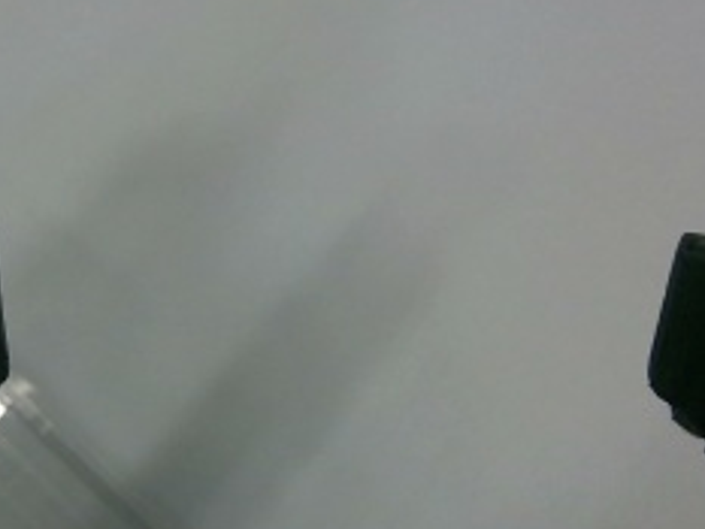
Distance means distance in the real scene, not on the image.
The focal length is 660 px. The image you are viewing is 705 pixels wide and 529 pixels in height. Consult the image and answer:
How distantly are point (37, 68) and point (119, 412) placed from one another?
0.473 feet

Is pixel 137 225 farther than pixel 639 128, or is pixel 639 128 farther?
pixel 639 128

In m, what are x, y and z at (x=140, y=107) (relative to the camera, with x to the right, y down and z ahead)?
(-0.085, -0.063, 0.252)

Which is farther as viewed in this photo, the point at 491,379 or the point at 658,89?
the point at 658,89

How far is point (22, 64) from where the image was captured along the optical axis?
0.25 meters

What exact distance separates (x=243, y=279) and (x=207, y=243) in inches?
0.76

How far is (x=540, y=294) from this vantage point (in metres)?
0.25

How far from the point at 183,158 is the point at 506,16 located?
15.7 centimetres

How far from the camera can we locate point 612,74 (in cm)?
29.2

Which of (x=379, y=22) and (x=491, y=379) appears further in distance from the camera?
(x=379, y=22)

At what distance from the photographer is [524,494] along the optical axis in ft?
0.75

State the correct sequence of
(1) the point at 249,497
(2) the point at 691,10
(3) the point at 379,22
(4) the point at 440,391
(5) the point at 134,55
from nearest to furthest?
1. (1) the point at 249,497
2. (4) the point at 440,391
3. (5) the point at 134,55
4. (3) the point at 379,22
5. (2) the point at 691,10

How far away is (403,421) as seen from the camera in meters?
0.23

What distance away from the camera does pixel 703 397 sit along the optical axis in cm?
8.6

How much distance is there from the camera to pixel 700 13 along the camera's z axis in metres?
0.31

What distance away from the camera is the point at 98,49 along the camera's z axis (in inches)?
10.13

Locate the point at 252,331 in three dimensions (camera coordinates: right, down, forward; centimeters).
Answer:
(-3.6, 2.3, 23.0)

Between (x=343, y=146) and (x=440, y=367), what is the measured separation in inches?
3.62

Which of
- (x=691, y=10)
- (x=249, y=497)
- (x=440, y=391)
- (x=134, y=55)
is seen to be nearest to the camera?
(x=249, y=497)

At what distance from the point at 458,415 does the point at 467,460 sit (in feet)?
0.05

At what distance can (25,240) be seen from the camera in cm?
22.6

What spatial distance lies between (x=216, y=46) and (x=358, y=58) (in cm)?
6.0

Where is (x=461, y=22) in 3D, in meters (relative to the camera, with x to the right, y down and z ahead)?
(0.047, -0.106, 0.290)
